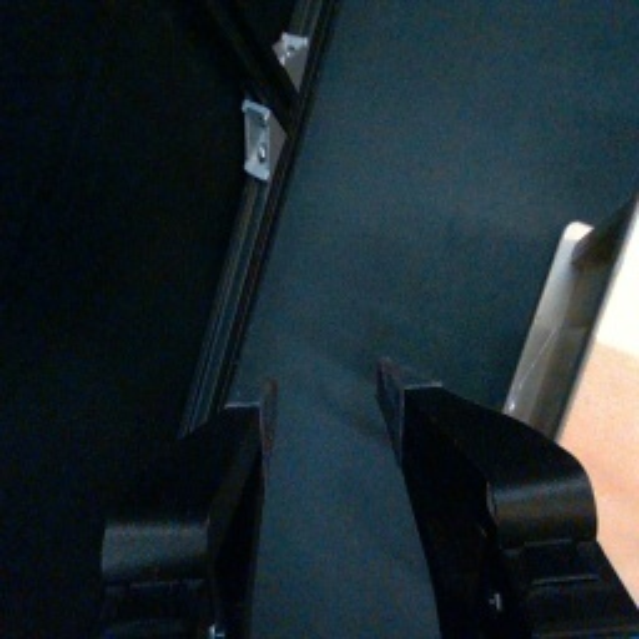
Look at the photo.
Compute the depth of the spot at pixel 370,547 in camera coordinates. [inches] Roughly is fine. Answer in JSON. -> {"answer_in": 17}
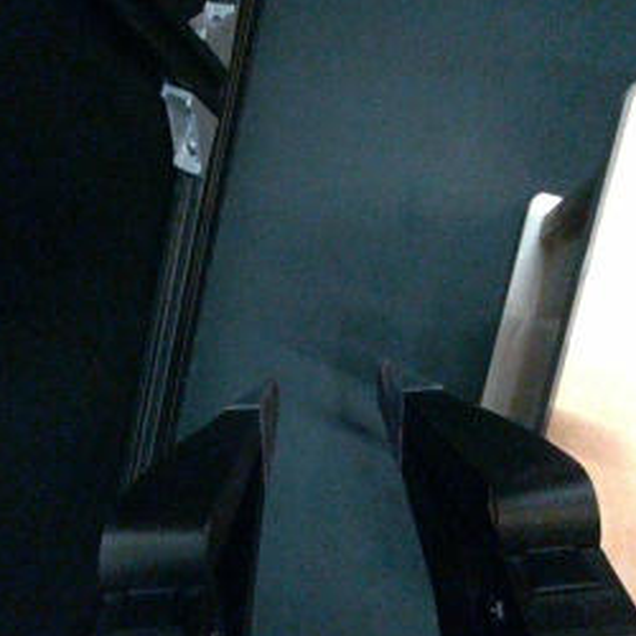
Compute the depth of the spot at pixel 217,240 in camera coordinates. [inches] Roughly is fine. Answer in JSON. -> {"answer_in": 18}
